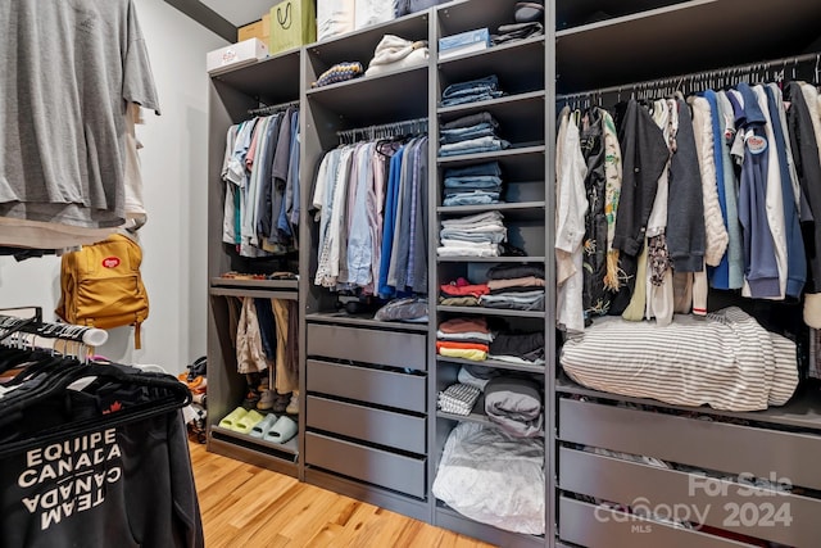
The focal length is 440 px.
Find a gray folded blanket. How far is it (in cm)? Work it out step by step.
Pixel: (515, 406)
Opposite edges: (490, 380), (541, 435)
Size in the image = √((541 - 490)² + (435 - 380)²) = 75 px
Actual size ≈ 31.6 cm
Distance from the camera = focal length × actual size / size in the image = 440 × 31.6 / 75 = 185.4 cm
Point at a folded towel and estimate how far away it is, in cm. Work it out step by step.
Pixel: (397, 54)
Opposite edges: (368, 64), (426, 46)
Size in the image = √((426 - 368)² + (64 - 46)²) = 61 px
Actual size ≈ 28.8 cm
Distance from the camera = focal length × actual size / size in the image = 440 × 28.8 / 61 = 207.7 cm
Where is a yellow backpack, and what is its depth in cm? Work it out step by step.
Pixel: (104, 285)
Opposite edges: (103, 327), (107, 238)
Size in the image = √((107 - 103)² + (327 - 238)²) = 89 px
Actual size ≈ 48.5 cm
Distance from the camera = focal length × actual size / size in the image = 440 × 48.5 / 89 = 239.8 cm
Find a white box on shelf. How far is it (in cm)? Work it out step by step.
Pixel: (236, 55)
Opposite edges: (205, 64), (267, 45)
Size in the image = √((267 - 205)² + (64 - 45)²) = 65 px
Actual size ≈ 35.7 cm
Distance from the camera = focal length × actual size / size in the image = 440 × 35.7 / 65 = 241.7 cm
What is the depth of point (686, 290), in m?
1.718
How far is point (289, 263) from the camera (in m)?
2.792
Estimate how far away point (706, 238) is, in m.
1.616
